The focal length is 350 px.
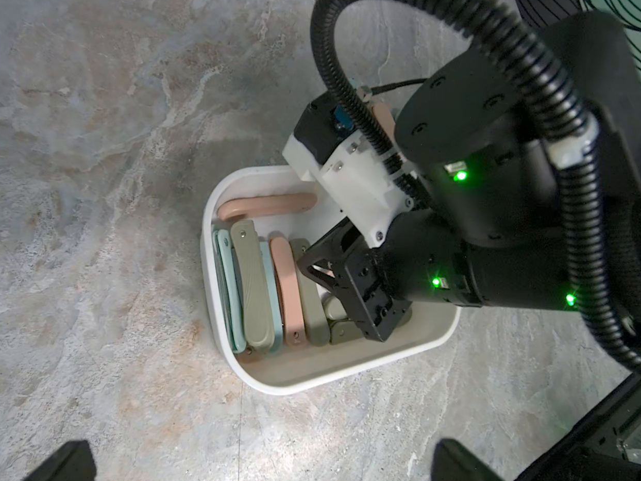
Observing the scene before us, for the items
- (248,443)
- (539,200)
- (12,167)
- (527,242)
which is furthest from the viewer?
(248,443)

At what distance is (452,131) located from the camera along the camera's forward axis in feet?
0.500

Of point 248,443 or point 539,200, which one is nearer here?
point 539,200

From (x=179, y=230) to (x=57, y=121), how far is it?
0.127 meters

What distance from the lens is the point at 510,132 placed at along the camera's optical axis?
0.143 metres

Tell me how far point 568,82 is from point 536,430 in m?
0.483

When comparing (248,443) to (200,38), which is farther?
(200,38)

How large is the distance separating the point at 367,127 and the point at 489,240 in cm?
8.6

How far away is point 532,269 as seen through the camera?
18.8cm

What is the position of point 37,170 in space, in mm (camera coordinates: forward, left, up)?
(238, 221, 52)

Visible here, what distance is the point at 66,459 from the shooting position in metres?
0.072

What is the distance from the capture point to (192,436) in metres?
0.260

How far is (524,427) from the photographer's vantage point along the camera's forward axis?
0.470m

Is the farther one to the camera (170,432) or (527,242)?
(170,432)

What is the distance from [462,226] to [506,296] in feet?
0.165

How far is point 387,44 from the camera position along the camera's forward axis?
48.7cm

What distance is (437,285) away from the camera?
226mm

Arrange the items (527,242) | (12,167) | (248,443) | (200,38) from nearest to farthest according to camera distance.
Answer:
(527,242) < (12,167) < (248,443) < (200,38)

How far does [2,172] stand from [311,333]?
0.280m

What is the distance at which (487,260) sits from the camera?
20.3cm

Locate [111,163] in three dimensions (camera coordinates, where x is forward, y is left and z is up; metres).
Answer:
(0.270, 0.177, 0.061)

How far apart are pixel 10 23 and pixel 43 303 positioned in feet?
0.709

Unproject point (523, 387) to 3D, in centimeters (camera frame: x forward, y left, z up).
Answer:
(48.3, -24.9, -17.6)
